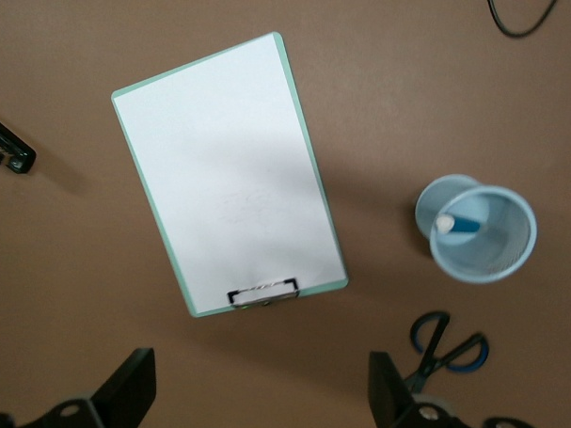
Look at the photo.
### Along the approach direction, how far must the gripper still advance to reach the marker seen at column 454, row 225? A rough figure will do.
7 in

### Compared with the jaws, is the marker seen at column 454, row 225 on the left or the right?
right

